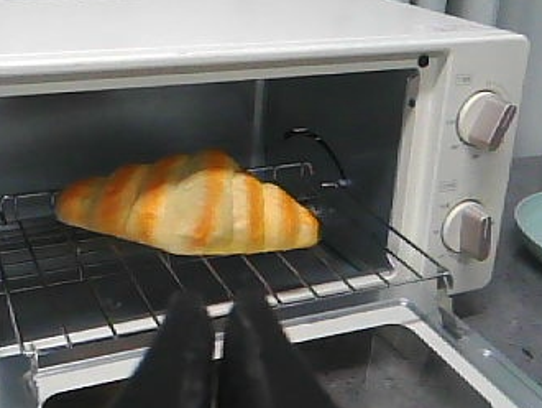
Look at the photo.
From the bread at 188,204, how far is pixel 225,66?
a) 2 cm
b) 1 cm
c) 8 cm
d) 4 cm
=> c
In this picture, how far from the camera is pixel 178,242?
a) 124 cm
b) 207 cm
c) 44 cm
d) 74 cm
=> c
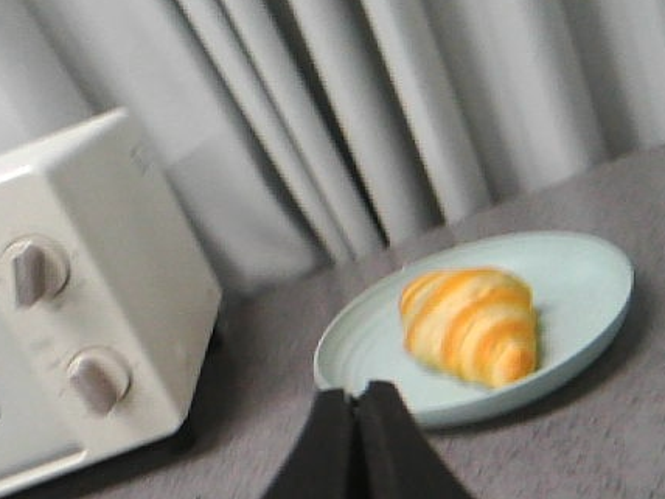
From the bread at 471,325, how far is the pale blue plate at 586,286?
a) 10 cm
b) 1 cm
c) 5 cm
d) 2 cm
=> a
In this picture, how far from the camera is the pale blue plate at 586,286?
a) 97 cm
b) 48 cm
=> b
